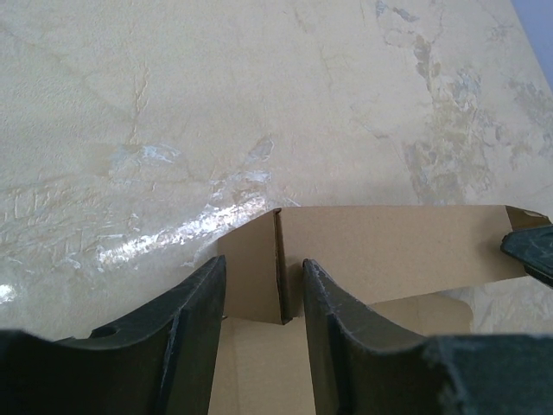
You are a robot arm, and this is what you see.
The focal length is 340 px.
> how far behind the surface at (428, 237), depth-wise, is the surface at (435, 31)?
About 8.7 inches
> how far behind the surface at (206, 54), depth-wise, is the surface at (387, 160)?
About 2.5 inches
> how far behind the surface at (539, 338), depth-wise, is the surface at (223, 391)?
About 6.8 inches
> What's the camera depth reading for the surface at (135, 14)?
About 9.4 inches
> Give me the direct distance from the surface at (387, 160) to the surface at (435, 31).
About 8.4 inches
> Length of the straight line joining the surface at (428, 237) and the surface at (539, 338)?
About 6.6 inches
